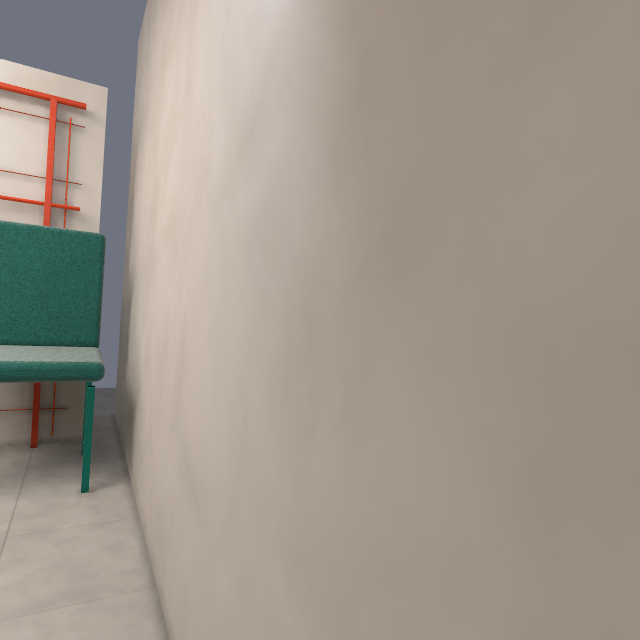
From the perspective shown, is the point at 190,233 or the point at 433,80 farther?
the point at 190,233

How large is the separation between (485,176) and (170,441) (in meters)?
1.190

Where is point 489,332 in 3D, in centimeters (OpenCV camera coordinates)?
(11.5, 0.8, 30.0)

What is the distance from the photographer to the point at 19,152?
2307 mm

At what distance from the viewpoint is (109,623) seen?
1177 millimetres

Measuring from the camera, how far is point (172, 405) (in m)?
1.271

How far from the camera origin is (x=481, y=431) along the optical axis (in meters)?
0.302

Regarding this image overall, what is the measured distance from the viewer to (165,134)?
1.679 meters

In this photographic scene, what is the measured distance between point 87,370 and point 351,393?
5.713 feet

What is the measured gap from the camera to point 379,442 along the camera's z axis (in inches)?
15.81

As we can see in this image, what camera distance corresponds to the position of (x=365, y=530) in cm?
41.3

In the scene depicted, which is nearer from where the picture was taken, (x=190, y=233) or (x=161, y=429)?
(x=190, y=233)

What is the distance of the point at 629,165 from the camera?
22.8 cm

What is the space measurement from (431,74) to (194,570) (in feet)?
3.329

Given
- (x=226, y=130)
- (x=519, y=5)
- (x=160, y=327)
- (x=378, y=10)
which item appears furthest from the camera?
(x=160, y=327)

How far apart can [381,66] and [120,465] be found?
7.581 feet

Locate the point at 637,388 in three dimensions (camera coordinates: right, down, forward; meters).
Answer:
(0.157, 0.034, 0.219)

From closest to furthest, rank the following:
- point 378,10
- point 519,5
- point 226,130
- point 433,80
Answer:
1. point 519,5
2. point 433,80
3. point 378,10
4. point 226,130

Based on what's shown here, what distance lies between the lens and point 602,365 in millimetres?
234

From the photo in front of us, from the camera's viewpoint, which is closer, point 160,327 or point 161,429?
point 161,429

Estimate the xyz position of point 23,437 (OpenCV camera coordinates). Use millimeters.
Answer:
(-1608, 637, 2402)

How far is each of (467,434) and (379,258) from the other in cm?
18.0

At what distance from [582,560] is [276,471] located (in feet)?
1.380
